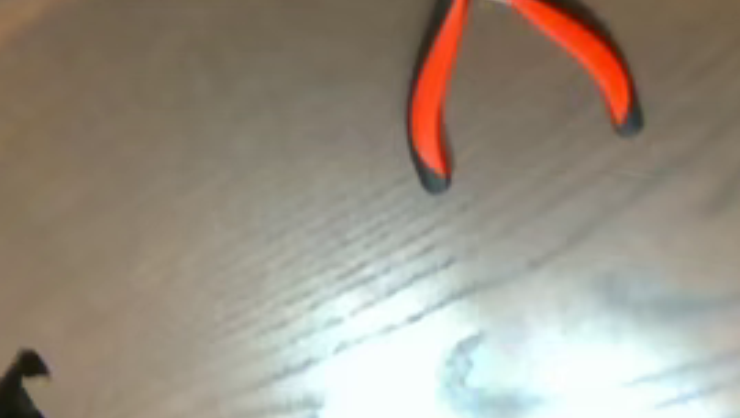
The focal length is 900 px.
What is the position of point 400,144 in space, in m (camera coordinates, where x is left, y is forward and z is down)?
(-0.012, 0.330, -0.024)

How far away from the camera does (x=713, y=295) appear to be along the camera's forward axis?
33.7 cm

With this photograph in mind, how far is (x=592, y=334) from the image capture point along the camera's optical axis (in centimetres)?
34.8

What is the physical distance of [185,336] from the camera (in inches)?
14.46

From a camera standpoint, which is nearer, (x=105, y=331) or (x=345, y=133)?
(x=345, y=133)

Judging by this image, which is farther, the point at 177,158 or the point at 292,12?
the point at 177,158

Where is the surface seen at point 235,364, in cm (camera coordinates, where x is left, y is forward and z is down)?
(5.2, 36.9, 6.1)

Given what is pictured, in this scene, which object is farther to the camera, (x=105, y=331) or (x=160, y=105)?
(x=105, y=331)

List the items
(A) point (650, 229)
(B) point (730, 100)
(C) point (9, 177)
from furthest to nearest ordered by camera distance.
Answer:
(C) point (9, 177), (A) point (650, 229), (B) point (730, 100)

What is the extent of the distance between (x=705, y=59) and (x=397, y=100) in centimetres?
11.2

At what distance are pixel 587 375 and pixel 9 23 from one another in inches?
10.01

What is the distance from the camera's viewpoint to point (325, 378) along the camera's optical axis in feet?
1.204

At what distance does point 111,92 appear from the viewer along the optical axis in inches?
13.21

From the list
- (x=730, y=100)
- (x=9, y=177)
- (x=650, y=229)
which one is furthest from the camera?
(x=9, y=177)

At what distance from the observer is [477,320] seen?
13.83 inches

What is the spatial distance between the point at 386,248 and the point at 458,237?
0.091 ft

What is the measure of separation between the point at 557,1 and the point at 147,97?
15.3 centimetres

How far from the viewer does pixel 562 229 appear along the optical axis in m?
0.334

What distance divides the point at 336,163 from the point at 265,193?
0.098ft

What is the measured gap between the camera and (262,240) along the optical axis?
1.146ft

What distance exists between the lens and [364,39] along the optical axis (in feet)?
1.043

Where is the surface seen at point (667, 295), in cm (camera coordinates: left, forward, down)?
(-11.5, 33.9, 3.4)

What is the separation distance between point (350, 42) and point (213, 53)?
50 millimetres
